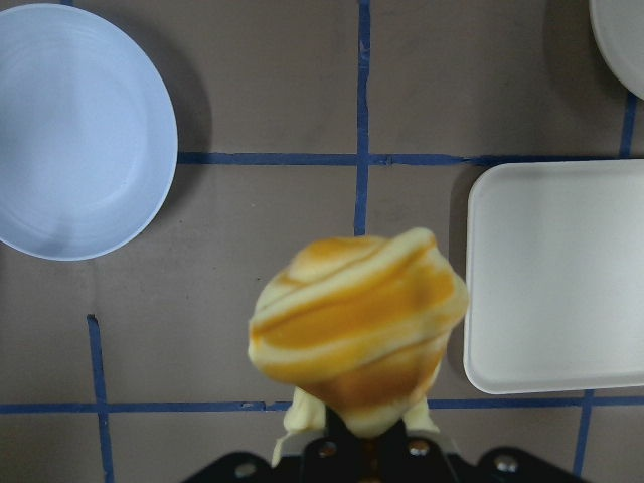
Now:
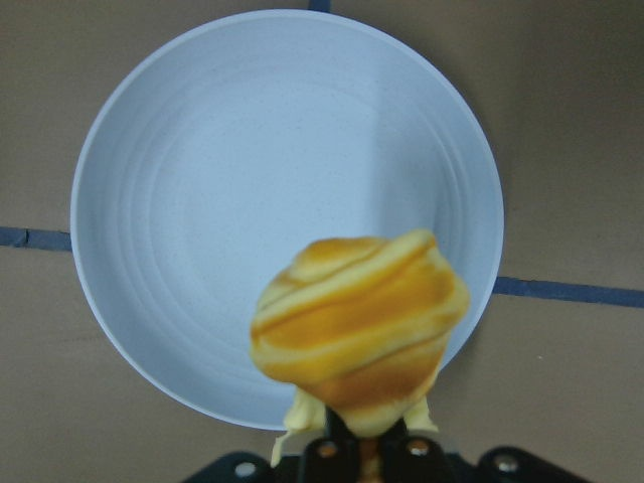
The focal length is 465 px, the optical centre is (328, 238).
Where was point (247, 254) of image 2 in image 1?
[48, 150]
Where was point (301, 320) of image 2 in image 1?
moved
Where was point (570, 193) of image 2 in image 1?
[244, 94]
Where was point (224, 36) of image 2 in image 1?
[4, 19]
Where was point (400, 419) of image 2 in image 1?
on the gripper
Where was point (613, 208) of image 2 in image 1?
[275, 101]
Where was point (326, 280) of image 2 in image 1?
moved
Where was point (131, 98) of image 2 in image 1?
out of view
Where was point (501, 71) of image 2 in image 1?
[182, 23]
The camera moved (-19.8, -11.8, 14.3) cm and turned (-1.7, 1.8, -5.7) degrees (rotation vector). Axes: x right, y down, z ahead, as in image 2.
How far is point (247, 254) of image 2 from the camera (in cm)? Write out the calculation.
Match in image 1: (48, 150)
Lens distortion: small
With the camera's turn undone = (48, 150) rotated by (1.7, -1.8, 5.7) degrees = (37, 105)
Disparity in x = 37 - 247 = -210 px
Pixels from centre = 37 - 328 = -291 px
Depth = (focal length × move right - pixels from centre × move ahead) / disparity = (465 × (-19.8) - (-291) × 14.3) / (-210) = (-9207 - (-4161.3)) / (-210) = -5045.7 / (-210) = 24.0 cm
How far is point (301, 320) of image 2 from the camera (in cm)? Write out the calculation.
Match in image 1: it moved, so can't triangulate
Depth by eye ≈ 11.8 cm
